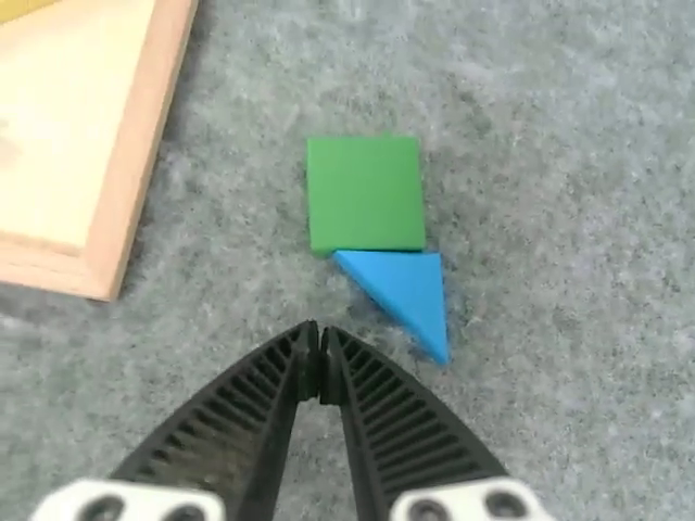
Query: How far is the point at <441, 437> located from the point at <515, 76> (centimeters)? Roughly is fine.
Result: ~15 centimeters
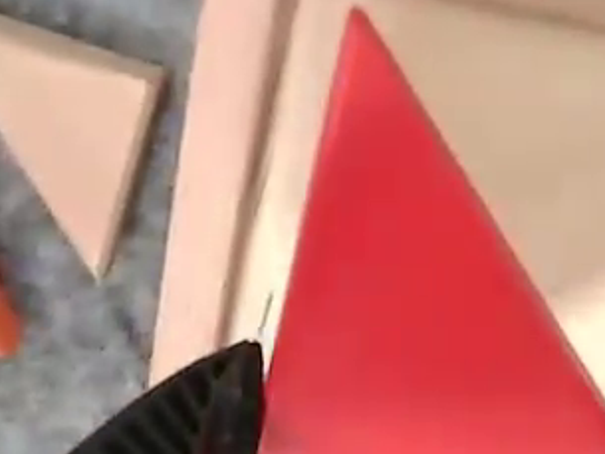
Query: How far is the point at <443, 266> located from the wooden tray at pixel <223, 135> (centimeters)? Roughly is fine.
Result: ~4 centimeters
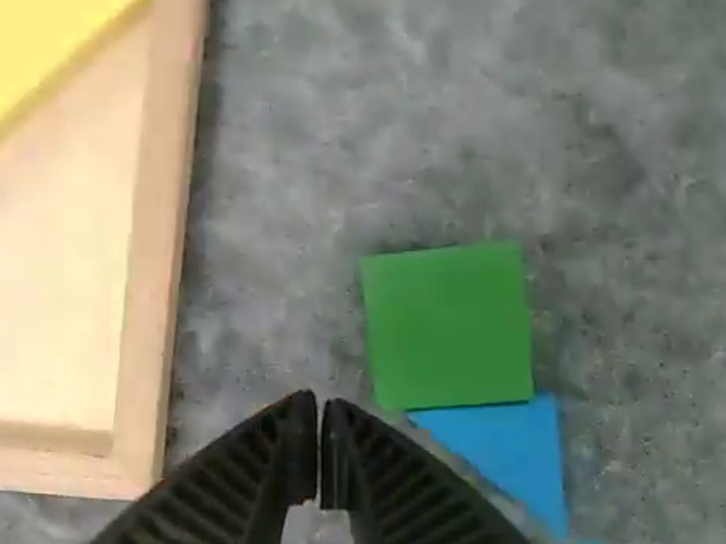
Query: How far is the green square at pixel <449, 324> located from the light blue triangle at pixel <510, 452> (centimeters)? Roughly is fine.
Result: ~3 centimeters
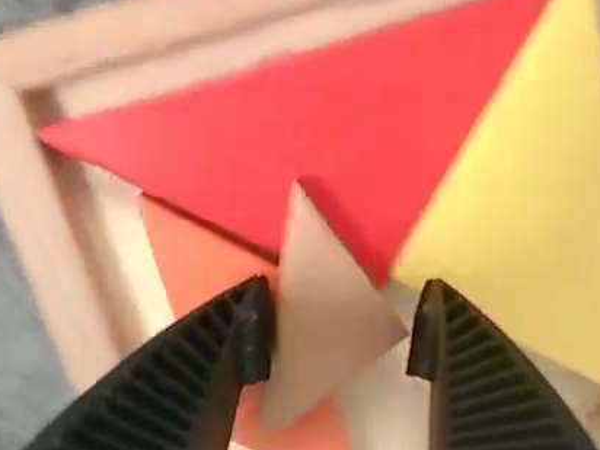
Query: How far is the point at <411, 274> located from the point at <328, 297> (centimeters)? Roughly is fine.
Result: ~2 centimeters
